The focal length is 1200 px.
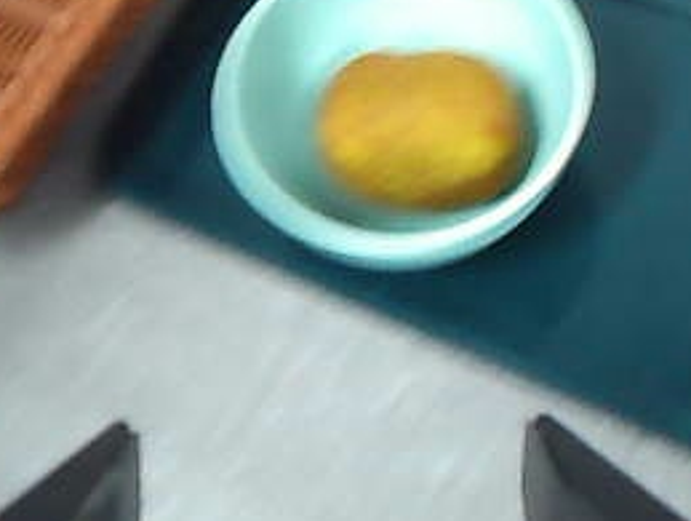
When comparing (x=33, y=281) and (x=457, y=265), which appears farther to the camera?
(x=33, y=281)

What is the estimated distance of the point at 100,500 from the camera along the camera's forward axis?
10.5 cm

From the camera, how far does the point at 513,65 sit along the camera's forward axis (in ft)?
1.375

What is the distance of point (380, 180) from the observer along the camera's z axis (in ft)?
1.318

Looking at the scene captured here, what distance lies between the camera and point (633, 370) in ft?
1.293

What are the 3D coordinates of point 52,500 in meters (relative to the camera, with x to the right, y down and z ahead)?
(-0.025, 0.020, 0.104)

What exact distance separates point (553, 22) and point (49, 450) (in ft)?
0.741

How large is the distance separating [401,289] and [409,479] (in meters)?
0.065

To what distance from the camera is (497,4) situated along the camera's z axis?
41.2 cm

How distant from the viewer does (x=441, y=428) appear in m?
0.401

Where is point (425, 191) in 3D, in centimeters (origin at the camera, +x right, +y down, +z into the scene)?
(2.7, -2.3, 39.9)

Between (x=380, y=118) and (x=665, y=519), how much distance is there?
30.6cm

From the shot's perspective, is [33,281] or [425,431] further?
[33,281]

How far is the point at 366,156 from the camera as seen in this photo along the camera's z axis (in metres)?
0.401

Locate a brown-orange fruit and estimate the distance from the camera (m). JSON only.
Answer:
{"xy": [420, 124], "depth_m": 0.395}

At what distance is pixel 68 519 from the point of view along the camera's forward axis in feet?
0.328

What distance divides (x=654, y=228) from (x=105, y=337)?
7.79 inches

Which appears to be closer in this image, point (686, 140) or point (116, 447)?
point (116, 447)
